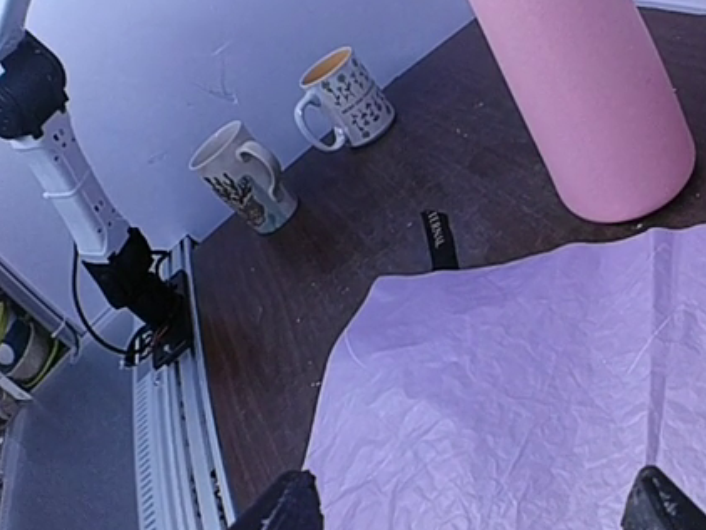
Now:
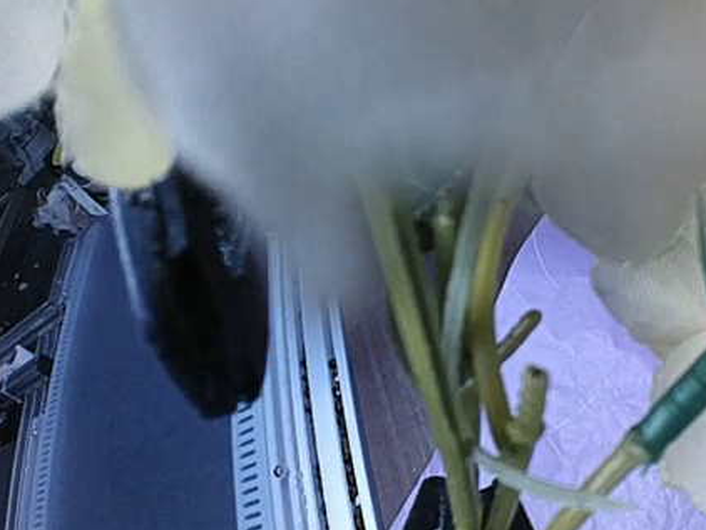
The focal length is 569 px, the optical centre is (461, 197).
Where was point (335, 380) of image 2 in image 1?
[216, 485]
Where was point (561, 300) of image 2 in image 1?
[366, 374]
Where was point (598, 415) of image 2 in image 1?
[403, 455]
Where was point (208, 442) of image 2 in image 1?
out of view
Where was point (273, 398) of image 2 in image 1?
[171, 510]
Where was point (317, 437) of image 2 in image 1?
out of view
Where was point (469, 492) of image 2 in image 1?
moved
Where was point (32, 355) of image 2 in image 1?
out of view
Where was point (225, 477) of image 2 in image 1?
out of view
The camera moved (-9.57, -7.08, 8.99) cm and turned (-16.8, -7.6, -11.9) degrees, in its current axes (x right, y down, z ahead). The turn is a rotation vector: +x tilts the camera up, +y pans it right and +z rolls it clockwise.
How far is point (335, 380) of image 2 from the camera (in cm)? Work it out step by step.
Same point in image 1: (216, 485)
Lens distortion: too large to triangulate
Depth ≈ 43.1 cm
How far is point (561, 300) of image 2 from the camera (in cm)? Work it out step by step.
Same point in image 1: (366, 374)
Lens distortion: too large to triangulate
Depth ≈ 36.8 cm
